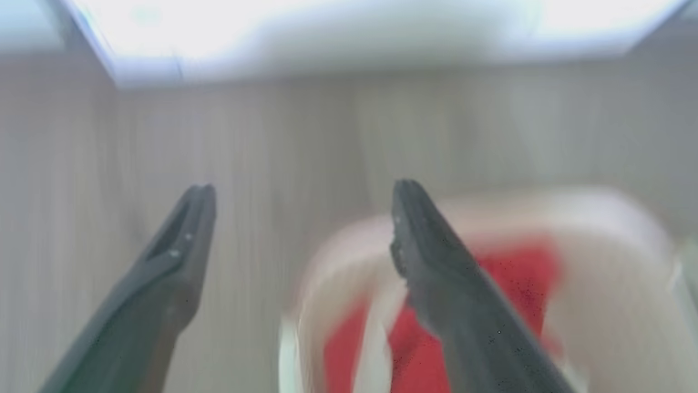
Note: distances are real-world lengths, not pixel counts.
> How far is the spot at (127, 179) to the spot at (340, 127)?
23cm
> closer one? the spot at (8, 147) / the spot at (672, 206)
The spot at (8, 147)
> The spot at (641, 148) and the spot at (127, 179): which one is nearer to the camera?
The spot at (127, 179)
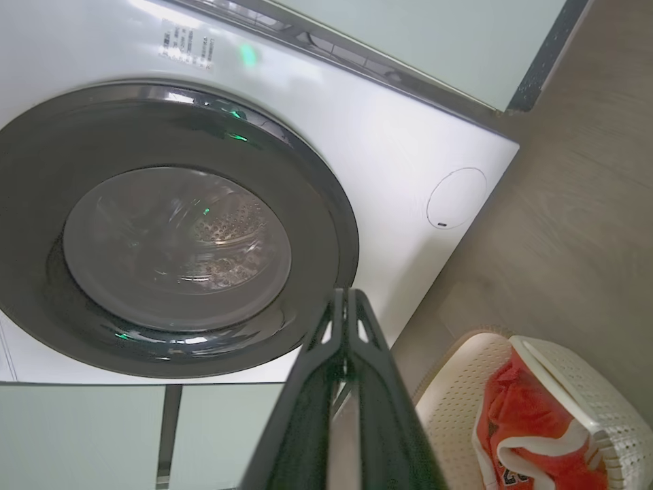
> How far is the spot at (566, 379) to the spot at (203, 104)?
46cm
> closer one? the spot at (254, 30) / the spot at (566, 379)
The spot at (566, 379)
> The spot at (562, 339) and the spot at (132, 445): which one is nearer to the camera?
The spot at (562, 339)
